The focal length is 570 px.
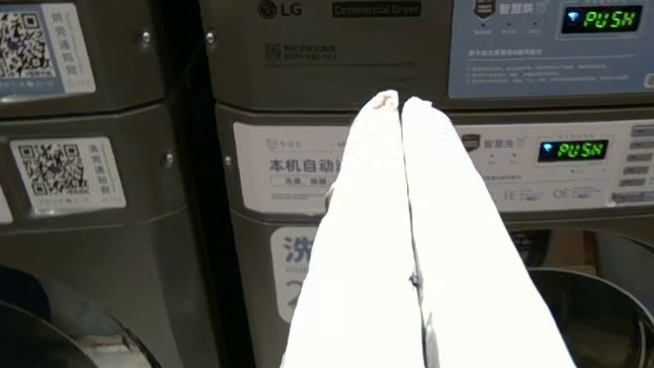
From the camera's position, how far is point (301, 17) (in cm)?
49.2

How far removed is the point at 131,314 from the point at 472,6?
53.1cm

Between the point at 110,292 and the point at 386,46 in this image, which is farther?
the point at 110,292

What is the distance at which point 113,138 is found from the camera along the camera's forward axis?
1.887 feet

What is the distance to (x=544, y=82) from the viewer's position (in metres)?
0.515

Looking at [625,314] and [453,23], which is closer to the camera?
[453,23]

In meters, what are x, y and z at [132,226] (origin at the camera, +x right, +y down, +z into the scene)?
(-0.213, 0.046, 0.637)

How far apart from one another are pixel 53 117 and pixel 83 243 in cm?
15.5

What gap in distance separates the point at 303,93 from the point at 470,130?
165 millimetres

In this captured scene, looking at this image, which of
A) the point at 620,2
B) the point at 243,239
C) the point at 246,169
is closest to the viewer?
the point at 620,2

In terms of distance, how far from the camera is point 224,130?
58.3cm

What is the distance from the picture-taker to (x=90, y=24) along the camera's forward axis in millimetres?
511

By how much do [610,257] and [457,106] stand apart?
0.284 m

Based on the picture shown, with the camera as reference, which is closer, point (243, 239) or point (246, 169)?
point (246, 169)

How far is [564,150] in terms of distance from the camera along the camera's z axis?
1.828 feet

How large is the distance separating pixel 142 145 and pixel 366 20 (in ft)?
0.868

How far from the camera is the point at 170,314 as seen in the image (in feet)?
2.370

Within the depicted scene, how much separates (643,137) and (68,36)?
0.554 metres

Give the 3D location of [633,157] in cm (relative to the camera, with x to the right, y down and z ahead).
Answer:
(31.1, -2.7, 56.3)

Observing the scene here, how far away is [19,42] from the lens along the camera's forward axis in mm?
514

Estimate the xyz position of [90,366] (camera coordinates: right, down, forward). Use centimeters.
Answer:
(-30.5, 23.6, 76.1)

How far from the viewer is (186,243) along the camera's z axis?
0.680 m

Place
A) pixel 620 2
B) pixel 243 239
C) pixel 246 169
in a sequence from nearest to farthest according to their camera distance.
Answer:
pixel 620 2 → pixel 246 169 → pixel 243 239
